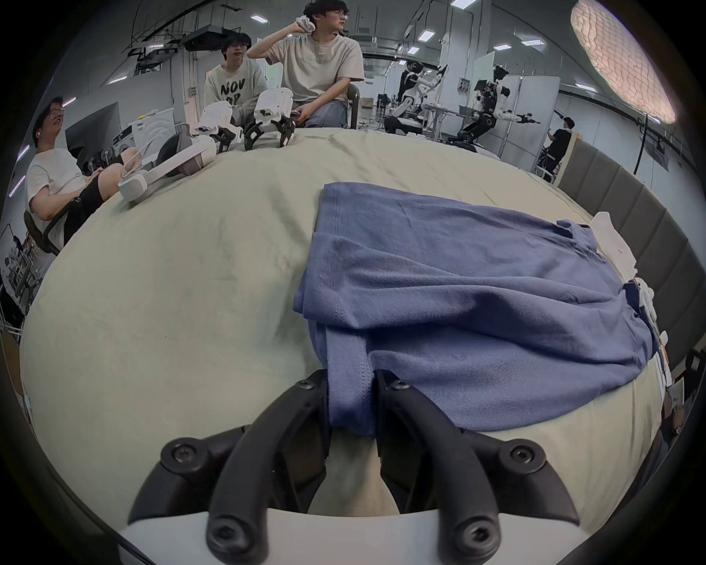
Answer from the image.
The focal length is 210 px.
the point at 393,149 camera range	452 mm
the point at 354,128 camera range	992 mm
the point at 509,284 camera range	127 mm
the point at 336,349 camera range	101 mm
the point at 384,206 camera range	219 mm
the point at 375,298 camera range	112 mm
